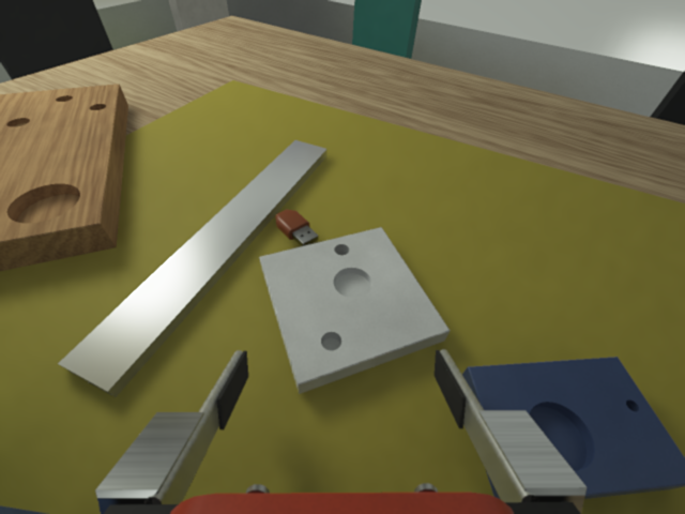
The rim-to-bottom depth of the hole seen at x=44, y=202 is 0.9 centimeters.
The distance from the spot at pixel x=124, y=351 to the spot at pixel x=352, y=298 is 11.1 centimeters.
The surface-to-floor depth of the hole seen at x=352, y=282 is 0.5 centimeters.
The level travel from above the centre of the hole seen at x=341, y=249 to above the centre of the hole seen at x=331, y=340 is 6.0 centimeters.
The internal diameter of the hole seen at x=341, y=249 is 0.9 centimeters.
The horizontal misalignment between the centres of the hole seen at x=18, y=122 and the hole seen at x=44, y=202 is 11.9 centimeters.
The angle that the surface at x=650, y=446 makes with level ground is 0 deg.
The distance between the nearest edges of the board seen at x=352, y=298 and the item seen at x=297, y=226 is 0.5 centimeters.
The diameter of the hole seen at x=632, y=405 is 0.5 centimeters.
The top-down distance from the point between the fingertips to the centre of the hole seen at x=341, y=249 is 7.7 centimeters.
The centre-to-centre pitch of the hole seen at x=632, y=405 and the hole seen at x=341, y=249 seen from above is 15.1 centimeters.
